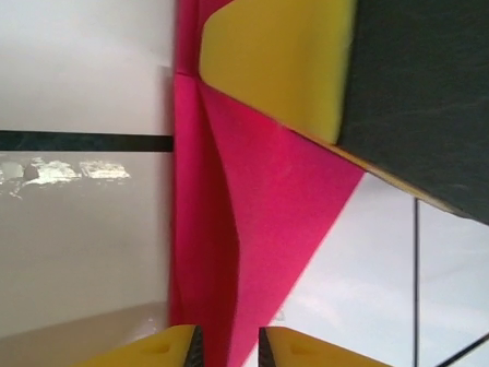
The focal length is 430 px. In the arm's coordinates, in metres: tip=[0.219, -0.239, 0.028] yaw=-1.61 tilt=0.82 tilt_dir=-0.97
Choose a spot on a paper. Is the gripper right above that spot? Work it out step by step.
Paper: at (254, 198)
Spot straight below the gripper: (182, 324)
Offset right in the image ~ 0.024 m
Offset up in the image ~ 0.031 m
Image right, in the arm's axes = (cos(yaw), sin(yaw)) = (cos(-1.61), sin(-1.61)) = (-0.039, -0.999)
Image up, in the arm's axes = (-sin(yaw), cos(yaw)) = (0.999, -0.039)
Move = offset right * image right + offset up * image up = 0.024 * (-0.039, -0.999) + 0.031 * (0.999, -0.039) = (0.030, -0.025) m
New position = tip + move = (0.219, -0.239) + (0.030, -0.025) = (0.249, -0.264) m
Length of the move = sqrt(0.030**2 + (-0.025)**2) = 0.039 m
Lined up (within 0.02 m)? 0.039 >= 0.02, so no
